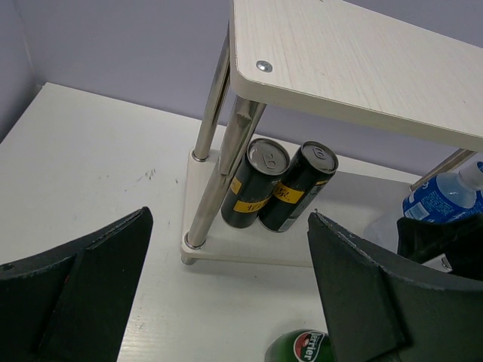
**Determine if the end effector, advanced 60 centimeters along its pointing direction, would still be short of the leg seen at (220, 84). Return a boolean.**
false

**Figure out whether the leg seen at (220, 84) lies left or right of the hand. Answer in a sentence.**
To reach the leg seen at (220, 84), the hand has to go left.

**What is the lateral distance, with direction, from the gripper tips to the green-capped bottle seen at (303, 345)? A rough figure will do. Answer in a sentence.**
The TCP must translate sideways to align with the green-capped bottle seen at (303, 345), by 8 centimeters to the right.

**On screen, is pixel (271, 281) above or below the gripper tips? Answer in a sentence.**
In the camera image, pixel (271, 281) is below the gripper tips.

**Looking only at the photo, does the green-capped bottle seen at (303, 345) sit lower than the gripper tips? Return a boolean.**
True.

